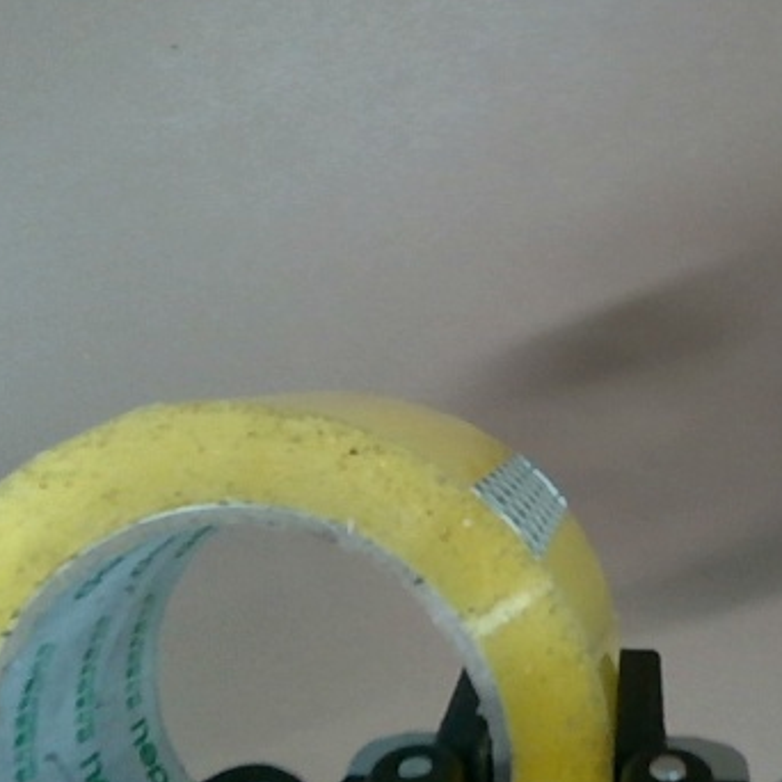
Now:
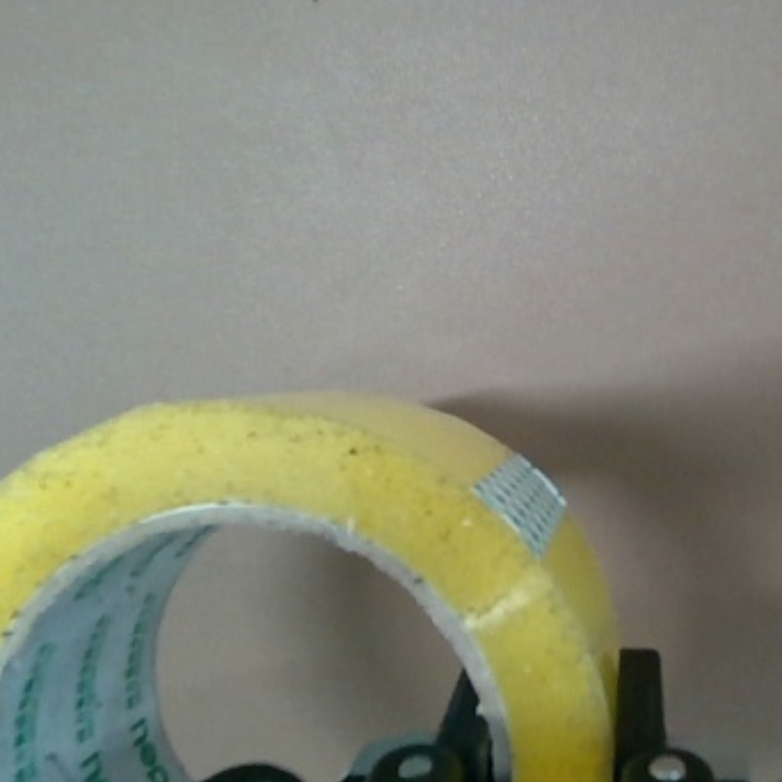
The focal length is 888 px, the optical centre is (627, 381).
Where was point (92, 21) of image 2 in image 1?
[14, 91]
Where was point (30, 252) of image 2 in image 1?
[14, 273]
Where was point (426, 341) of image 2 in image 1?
[317, 299]
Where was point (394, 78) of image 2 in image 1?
[251, 105]
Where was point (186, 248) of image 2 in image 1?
[127, 254]
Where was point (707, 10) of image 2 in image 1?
[473, 19]
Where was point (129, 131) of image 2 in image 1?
[63, 172]
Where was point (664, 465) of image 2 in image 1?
[505, 364]
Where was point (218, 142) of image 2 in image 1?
[132, 172]
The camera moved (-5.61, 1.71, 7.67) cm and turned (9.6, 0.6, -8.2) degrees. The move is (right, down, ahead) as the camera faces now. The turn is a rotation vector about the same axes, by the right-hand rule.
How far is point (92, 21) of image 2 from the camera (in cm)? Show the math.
In image 1: (14, 91)
Lens distortion: too large to triangulate
Depth ≈ 22.3 cm
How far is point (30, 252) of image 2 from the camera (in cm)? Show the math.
In image 1: (14, 273)
Lens distortion: too large to triangulate
Depth ≈ 23.2 cm
